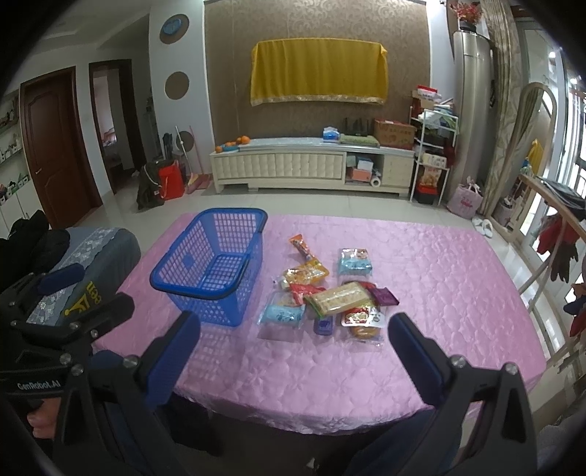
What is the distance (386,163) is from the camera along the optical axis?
5.090 ft

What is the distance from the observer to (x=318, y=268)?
0.49 metres

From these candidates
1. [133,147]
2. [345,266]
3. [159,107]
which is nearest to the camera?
[345,266]

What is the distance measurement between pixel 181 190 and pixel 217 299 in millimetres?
1961

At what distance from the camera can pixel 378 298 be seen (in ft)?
1.39

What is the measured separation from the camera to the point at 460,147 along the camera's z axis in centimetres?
128.6

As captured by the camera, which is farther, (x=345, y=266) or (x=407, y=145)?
(x=407, y=145)

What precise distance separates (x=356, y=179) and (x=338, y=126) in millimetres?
521

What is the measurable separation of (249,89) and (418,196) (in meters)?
1.71

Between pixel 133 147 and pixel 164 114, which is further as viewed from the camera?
pixel 133 147

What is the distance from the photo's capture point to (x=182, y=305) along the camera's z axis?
0.36 metres

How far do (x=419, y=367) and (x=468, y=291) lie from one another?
51.2 cm

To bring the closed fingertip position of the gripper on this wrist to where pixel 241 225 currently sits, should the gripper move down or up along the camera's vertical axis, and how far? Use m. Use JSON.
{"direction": "up", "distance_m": 0.093}

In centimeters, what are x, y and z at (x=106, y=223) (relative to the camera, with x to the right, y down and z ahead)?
(-184.6, -25.4, 161.8)

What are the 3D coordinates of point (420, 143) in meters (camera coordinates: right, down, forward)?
(0.964, -0.802, 1.371)

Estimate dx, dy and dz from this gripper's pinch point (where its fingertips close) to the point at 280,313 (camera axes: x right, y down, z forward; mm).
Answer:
(-24, 77, 251)

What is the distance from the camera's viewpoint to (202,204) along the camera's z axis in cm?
173.1

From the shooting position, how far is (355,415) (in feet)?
0.85

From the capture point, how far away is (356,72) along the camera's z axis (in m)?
1.32

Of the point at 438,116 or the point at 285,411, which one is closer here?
the point at 285,411

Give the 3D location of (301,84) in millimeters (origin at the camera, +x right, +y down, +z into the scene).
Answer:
(67, -1322, 1449)

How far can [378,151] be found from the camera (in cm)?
150.0

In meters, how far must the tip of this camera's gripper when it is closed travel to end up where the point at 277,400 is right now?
0.25

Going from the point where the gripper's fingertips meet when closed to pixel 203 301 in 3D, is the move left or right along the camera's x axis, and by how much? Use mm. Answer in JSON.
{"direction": "left", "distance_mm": 145}

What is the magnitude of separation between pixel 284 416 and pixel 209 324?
220 mm

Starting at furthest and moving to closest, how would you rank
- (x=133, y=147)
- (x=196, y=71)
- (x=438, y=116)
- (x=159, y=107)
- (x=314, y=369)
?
1. (x=133, y=147)
2. (x=159, y=107)
3. (x=196, y=71)
4. (x=438, y=116)
5. (x=314, y=369)

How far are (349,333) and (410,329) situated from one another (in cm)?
31.7
